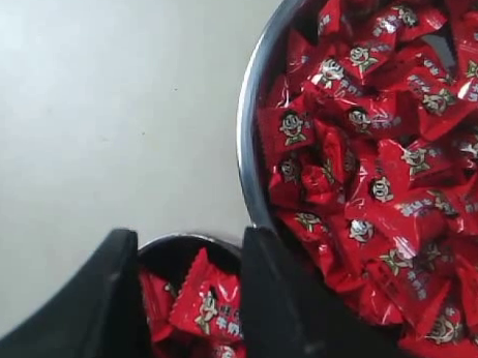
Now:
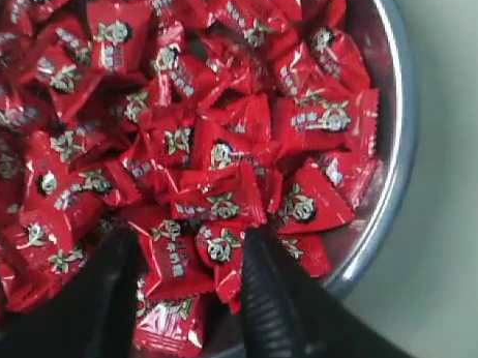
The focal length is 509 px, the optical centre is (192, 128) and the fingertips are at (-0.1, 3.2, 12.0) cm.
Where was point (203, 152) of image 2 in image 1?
out of view
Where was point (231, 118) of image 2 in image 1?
out of view
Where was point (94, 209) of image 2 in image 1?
[437, 228]
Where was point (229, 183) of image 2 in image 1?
out of view
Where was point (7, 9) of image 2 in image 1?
[373, 22]
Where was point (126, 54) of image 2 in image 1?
out of view
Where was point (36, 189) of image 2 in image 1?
[367, 191]
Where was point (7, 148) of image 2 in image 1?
[350, 145]
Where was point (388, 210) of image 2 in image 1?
out of view
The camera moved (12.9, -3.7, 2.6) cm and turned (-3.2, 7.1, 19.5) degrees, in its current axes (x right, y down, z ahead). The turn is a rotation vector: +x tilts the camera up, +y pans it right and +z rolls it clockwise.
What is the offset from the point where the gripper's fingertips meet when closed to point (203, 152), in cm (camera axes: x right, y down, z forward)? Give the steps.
Same point in image 1: out of view, so can't triangulate
Depth by eye ≈ 22.6 cm
Right of the camera = (x − centre x) × depth / focal length = (203 − 192) × 22.6 / 509 = 0.5 cm
Down from the camera = (y − centre y) × depth / focal length = (152 − 128) × 22.6 / 509 = 1.1 cm
Offset = (right, down, depth) − fingertips = (0.5, 1.1, 22.6) − (-0.1, 3.2, 12.0) = (0.6, -2.1, 10.6) cm
Between the fingers? no
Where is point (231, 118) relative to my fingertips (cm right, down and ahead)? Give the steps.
Same point in image 1: out of view, so can't triangulate
Depth by eye ≈ 23.0 cm
Right of the camera = (x − centre x) × depth / focal length = (231 − 192) × 23.0 / 509 = 1.8 cm
Down from the camera = (y − centre y) × depth / focal length = (118 − 128) × 23.0 / 509 = -0.5 cm
Offset = (right, down, depth) − fingertips = (1.8, -0.5, 23.0) − (-0.1, 3.2, 12.0) = (1.9, -3.7, 11.0) cm
Between the fingers? no
